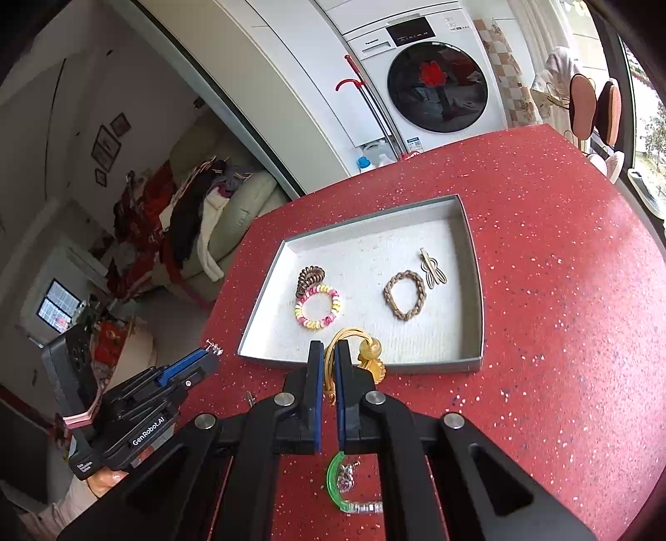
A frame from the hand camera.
[INFO] camera depth of the surface at (129, 285): 104.7 inches.
[INFO] closer: the surface at (426, 413) or the surface at (471, 109): The surface at (426, 413).
[INFO] the surface at (513, 378) → the surface at (426, 413) length: 3.4 inches.
[INFO] point-to-point distance the surface at (505, 271)–the surface at (385, 123): 43.2 inches.
[INFO] larger camera distance the surface at (513, 378) or the surface at (505, 271): The surface at (505, 271).
